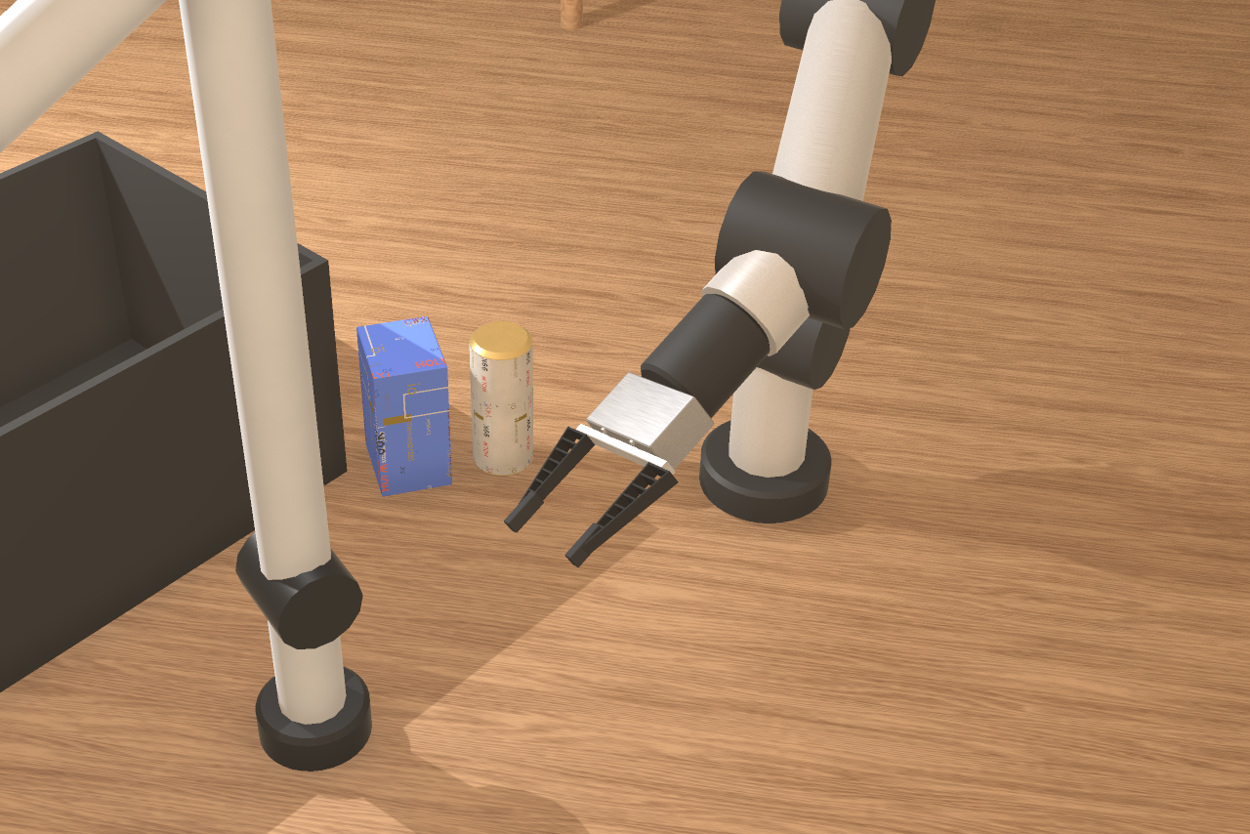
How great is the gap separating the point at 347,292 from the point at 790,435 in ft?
1.705

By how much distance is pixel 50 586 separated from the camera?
4.351ft

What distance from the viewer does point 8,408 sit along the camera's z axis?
5.234ft

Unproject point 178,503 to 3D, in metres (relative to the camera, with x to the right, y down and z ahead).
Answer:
(-0.352, 0.068, 1.396)

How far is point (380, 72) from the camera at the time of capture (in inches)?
83.55

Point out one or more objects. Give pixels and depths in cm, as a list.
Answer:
- can (502,397): 148.8 cm

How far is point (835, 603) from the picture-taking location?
1436 millimetres

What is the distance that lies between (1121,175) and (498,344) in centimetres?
86.2

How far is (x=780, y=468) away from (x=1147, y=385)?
0.413 meters

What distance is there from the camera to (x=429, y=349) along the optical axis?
1474 mm

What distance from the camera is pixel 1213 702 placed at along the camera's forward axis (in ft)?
4.470

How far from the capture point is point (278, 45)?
2.170 m

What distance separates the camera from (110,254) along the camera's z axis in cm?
161.9

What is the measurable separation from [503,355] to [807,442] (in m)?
0.280

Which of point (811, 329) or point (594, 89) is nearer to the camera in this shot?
point (811, 329)

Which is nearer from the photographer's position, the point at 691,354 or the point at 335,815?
the point at 691,354

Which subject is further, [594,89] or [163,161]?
[594,89]

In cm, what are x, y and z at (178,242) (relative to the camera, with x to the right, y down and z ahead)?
(-38.8, -15.1, 153.8)
